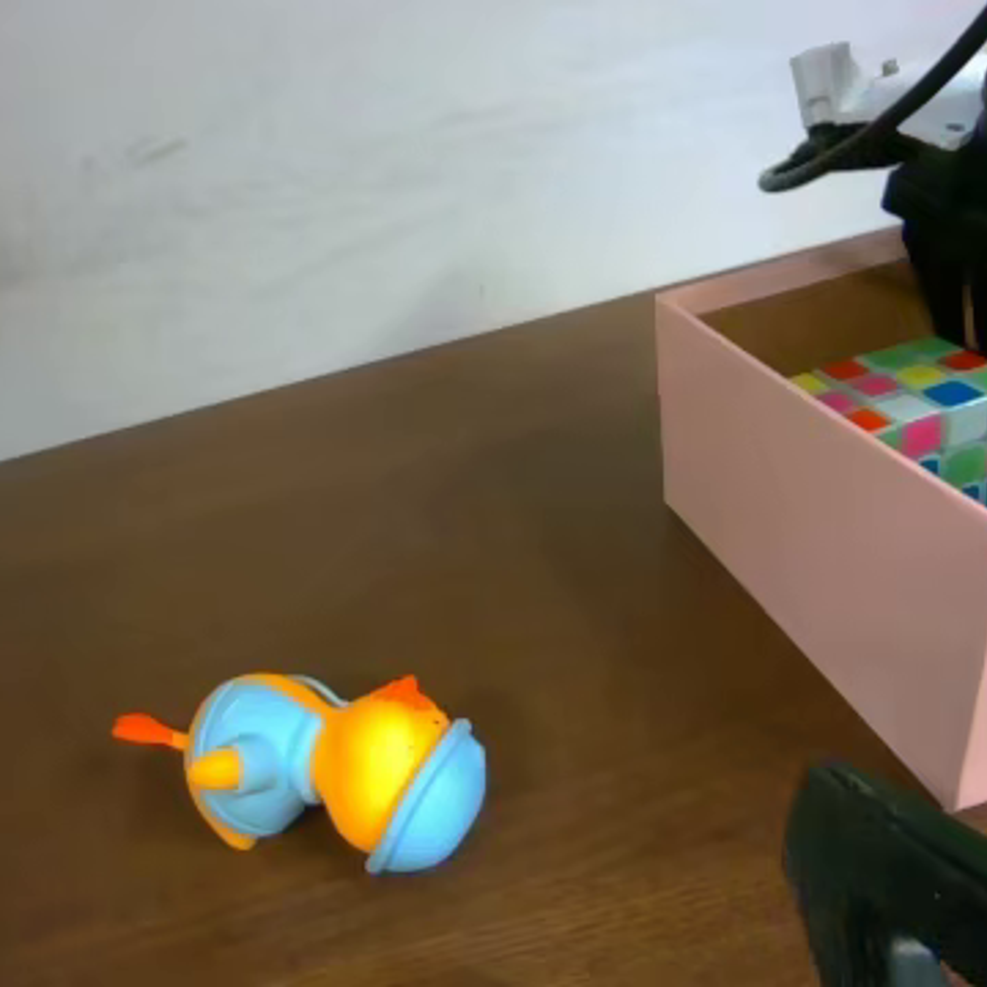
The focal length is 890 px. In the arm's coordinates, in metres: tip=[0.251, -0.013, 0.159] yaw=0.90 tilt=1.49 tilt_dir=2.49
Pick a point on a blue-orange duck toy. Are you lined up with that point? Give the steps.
Blue-orange duck toy: pixel (289, 749)
Going straight down, the gripper lands: below the image
Error right in the image ≈ -0.055 m
Error up in the image ≈ 0.132 m
Image right, in the arm's axes = (cos(yaw), sin(yaw)) = (cos(0.90), sin(0.90)) = (0.622, 0.783)
Image up, in the arm's axes = (-sin(yaw), cos(yaw)) = (-0.783, 0.622)
Move = error right · image right + error up · image up = -0.055 · (0.622, 0.783) + 0.132 · (-0.783, 0.622) = (-0.138, 0.039) m
Target = tip + move = (0.251, -0.013) + (-0.138, 0.039) = (0.113, 0.026) m
Length of the move = √((-0.138)² + 0.039²) = 0.143 m
Lined up (within 0.02 m)? 0.143 ≥ 0.02, so no
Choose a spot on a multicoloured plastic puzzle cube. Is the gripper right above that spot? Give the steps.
Multicoloured plastic puzzle cube: pixel (922, 393)
Going straight down, the gripper lands: below the image
Error right in the image ≈ 0.192 m
Error up in the image ≈ 0.251 m
Image right, in the arm's axes = (cos(yaw), sin(yaw)) = (cos(0.90), sin(0.90)) = (0.622, 0.783)
Image up, in the arm's axes = (-sin(yaw), cos(yaw)) = (-0.783, 0.622)
Move = error right · image right + error up · image up = 0.192 · (0.622, 0.783) + 0.251 · (-0.783, 0.622) = (-0.077, 0.306) m
Target = tip + move = (0.251, -0.013) + (-0.077, 0.306) = (0.174, 0.293) m
Length of the move = √((-0.077)² + 0.306²) = 0.316 m
Lined up (within 0.02 m)? 0.316 ≥ 0.02, so no
